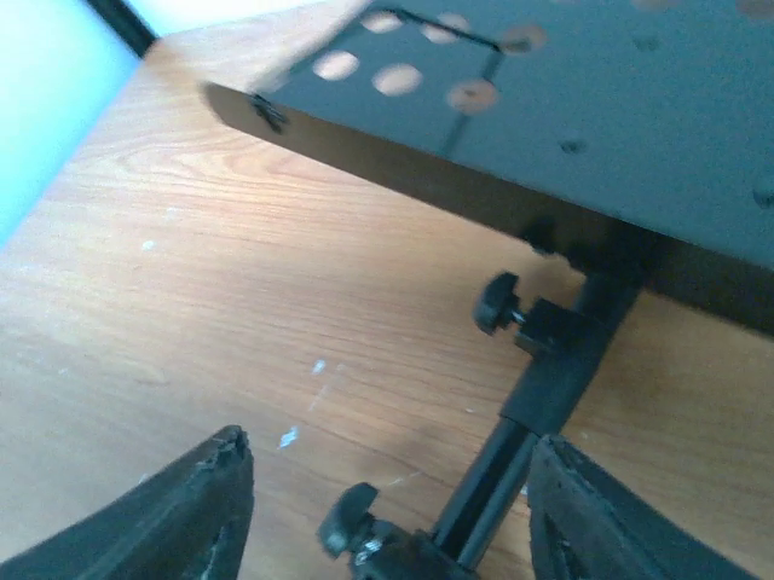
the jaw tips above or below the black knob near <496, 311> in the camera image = below
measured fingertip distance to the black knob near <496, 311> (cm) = 10.1
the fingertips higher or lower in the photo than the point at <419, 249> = lower
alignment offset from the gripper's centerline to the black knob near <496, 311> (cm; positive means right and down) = (4.0, 2.1)
